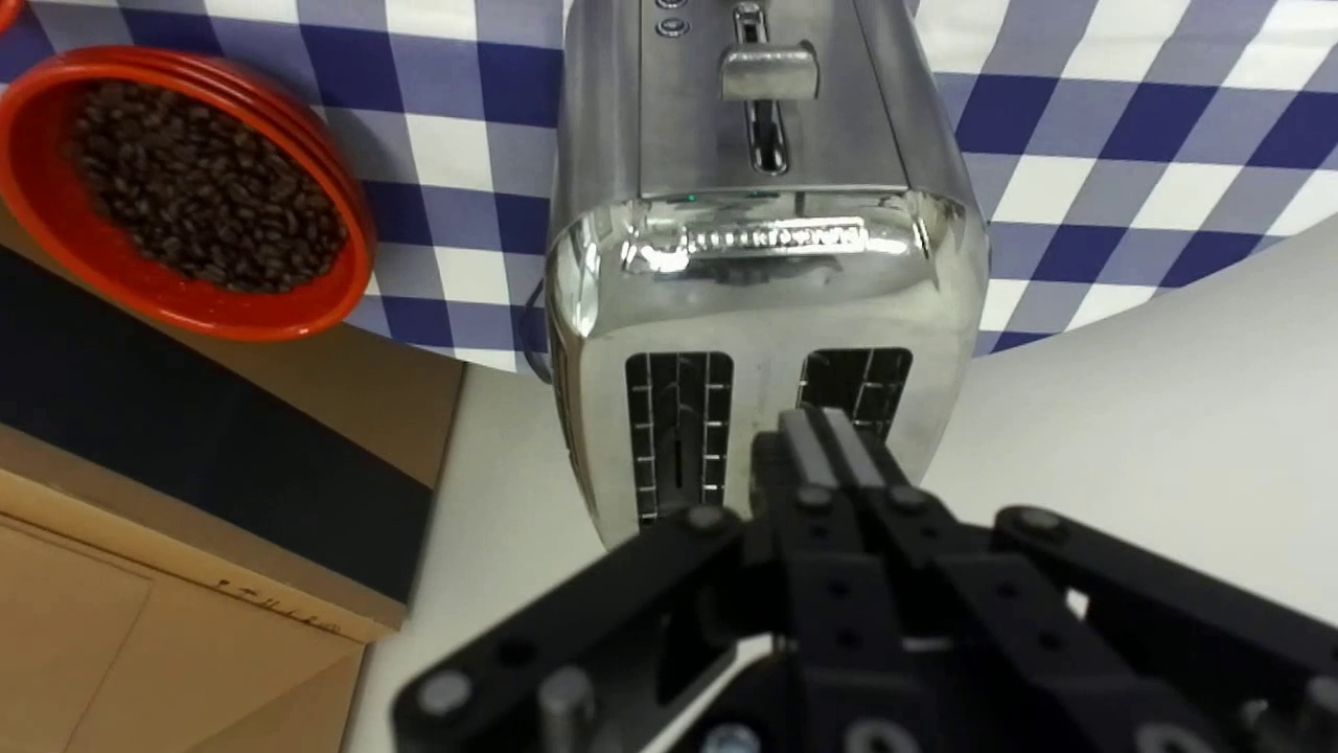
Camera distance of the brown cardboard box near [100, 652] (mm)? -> 655 millimetres
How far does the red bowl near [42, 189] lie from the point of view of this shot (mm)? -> 359 millimetres
